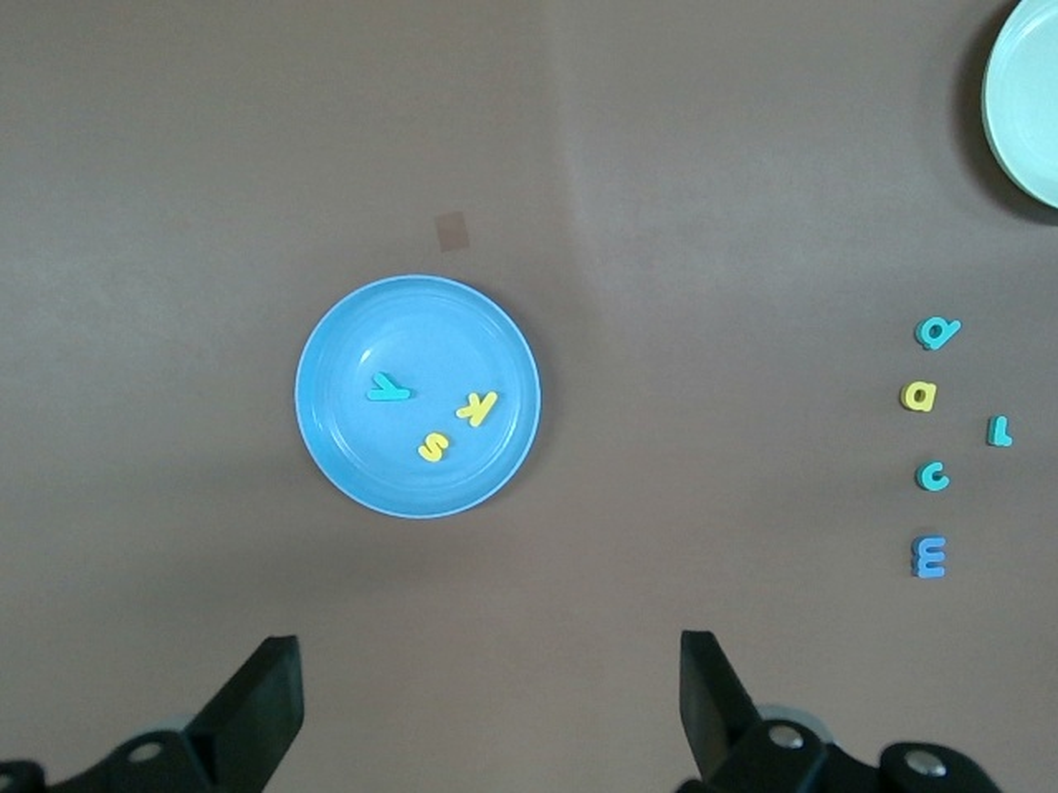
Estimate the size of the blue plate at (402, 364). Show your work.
Actual span ≈ 19.7 cm
Edge pixels: (296, 397), (539, 397)
Span in the image = 539 − 296 = 243 px
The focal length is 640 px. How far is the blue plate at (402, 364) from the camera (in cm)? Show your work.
Depth = focal length × actual span / span in the image = 640 × 19.7 / 243 = 51.9 cm
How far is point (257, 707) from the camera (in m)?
0.126
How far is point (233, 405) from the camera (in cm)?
54.0
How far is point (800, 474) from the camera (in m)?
0.553
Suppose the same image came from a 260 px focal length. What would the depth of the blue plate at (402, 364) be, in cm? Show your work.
Depth = focal length × actual span / span in the image = 260 × 19.7 / 243 = 21.1 cm
